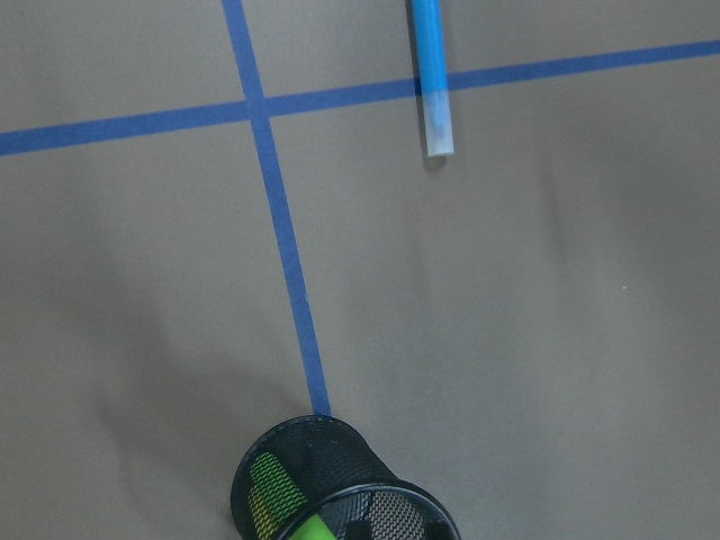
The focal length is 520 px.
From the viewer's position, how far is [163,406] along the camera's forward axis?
264 mm

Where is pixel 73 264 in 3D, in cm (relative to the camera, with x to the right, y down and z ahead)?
(-13.6, -0.3, 24.8)

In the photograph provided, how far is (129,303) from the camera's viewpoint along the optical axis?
25.7cm

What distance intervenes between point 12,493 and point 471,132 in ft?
1.009

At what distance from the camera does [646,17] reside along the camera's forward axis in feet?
1.181

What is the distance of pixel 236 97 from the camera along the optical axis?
0.270 metres

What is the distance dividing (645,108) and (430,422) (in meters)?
0.262

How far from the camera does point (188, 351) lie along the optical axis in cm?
26.7

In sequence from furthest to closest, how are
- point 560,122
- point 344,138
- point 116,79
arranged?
point 560,122 → point 344,138 → point 116,79

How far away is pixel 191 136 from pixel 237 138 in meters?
0.023

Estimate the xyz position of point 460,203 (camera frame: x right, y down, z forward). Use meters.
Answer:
(0.061, -0.042, 0.317)

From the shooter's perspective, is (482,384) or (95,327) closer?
(95,327)

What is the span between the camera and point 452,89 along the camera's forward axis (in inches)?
12.27

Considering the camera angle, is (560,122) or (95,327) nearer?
(95,327)

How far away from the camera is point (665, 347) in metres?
0.381

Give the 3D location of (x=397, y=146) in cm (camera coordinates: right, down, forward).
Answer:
(2.2, -7.2, 30.2)

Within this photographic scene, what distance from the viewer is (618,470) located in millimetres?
370

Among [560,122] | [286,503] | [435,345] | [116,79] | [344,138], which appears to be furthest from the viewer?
[560,122]

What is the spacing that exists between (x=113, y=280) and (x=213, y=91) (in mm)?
107

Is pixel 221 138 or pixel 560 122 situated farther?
pixel 560 122

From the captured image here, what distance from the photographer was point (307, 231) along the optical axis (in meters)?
0.286

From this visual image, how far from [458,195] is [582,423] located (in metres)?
0.181

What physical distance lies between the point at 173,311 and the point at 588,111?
289mm
